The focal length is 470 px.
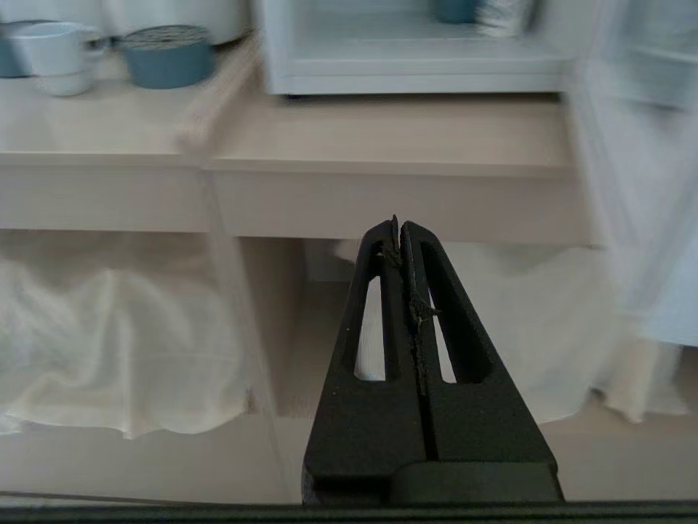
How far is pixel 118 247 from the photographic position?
789 millimetres

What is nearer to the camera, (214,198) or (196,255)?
(214,198)

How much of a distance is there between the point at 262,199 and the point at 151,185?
0.12m

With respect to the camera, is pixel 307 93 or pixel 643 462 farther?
pixel 643 462

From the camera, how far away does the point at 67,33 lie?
22.35 inches

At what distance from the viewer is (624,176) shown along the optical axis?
0.30m

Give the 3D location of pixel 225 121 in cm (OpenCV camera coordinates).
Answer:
(-13.1, -15.0, 50.6)

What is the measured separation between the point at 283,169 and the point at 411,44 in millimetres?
232

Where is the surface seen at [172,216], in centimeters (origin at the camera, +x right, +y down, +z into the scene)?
(-19.7, -5.1, 53.2)

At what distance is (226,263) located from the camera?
22.77 inches

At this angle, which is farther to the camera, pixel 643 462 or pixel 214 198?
pixel 643 462

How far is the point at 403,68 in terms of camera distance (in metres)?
0.53

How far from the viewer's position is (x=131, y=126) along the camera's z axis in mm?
526

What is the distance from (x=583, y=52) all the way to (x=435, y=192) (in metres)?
0.22

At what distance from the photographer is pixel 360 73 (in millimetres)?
532

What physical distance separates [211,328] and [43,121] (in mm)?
383

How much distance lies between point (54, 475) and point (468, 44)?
3.715ft

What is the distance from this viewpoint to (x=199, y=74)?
0.62 m

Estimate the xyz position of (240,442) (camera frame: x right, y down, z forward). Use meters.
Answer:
(-0.195, 0.325, 0.852)

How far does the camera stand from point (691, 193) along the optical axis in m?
0.21

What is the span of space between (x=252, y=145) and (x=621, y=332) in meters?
0.60
